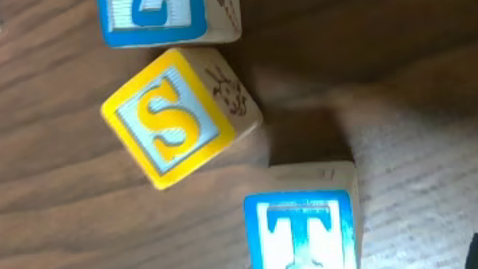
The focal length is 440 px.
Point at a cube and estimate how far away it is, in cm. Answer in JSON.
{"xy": [182, 110], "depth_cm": 12.0}
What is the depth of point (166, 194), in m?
0.16
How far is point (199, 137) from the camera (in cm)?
12.1
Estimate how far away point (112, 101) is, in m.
0.12
